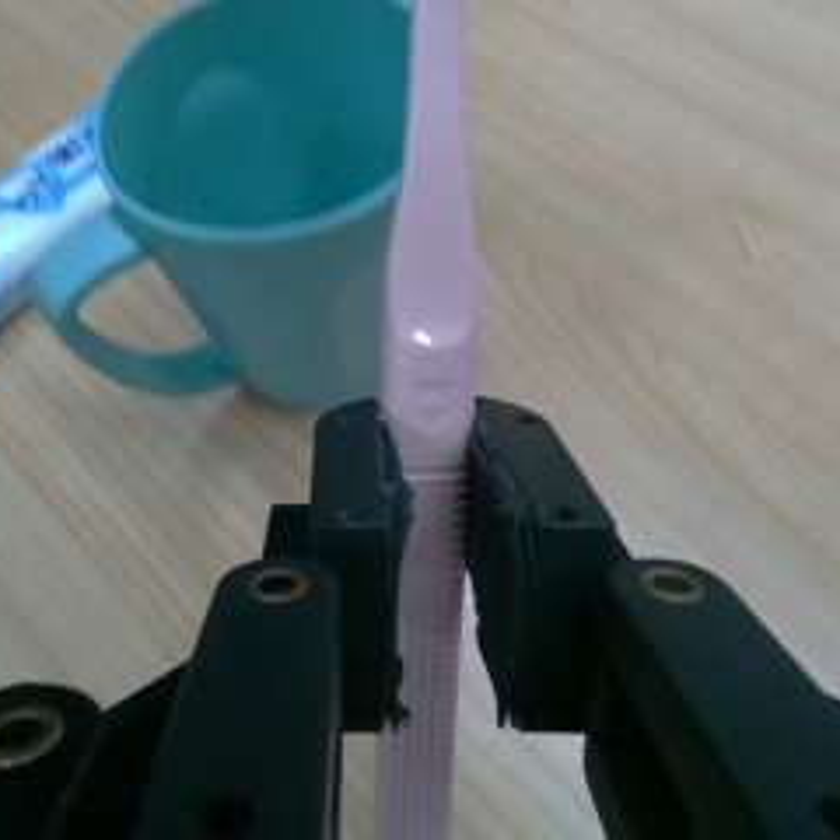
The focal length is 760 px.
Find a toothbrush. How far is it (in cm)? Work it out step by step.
Location: (428, 306)
Edges: (386, 419), (470, 420)
Size in pixels = √((470 - 386)² + (420 - 419)²) = 84 px
Physical size ≈ 1.0 cm
Depth = focal length · physical size / size in pixels = 760 · 1.0 / 84 = 9.0 cm
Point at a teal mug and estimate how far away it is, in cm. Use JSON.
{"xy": [253, 96], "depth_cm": 22.0}
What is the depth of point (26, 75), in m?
0.345
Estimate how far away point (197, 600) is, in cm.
23.1
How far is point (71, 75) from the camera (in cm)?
34.1
